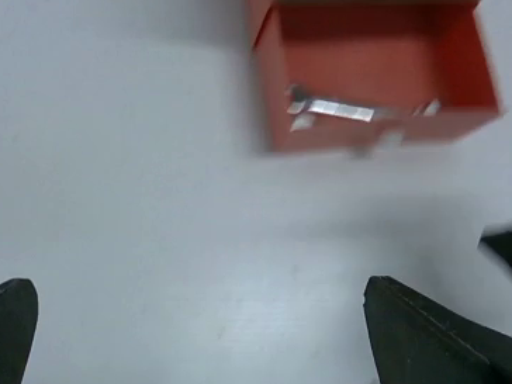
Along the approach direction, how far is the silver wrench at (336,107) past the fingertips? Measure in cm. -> 31.3 centimetres
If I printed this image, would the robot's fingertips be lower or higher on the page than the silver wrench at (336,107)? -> lower
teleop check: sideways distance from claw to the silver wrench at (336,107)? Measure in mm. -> right 110 millimetres
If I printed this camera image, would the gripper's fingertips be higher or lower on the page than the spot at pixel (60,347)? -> higher
